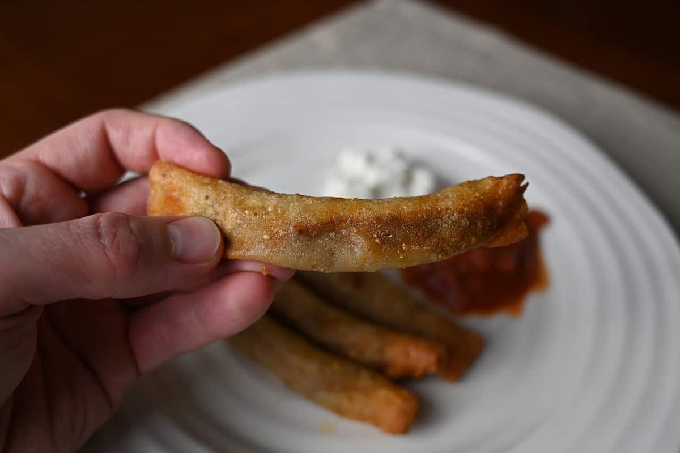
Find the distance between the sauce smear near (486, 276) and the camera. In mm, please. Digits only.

360

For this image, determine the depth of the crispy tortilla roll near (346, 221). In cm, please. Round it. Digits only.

26

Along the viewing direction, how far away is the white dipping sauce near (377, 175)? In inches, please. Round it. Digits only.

15

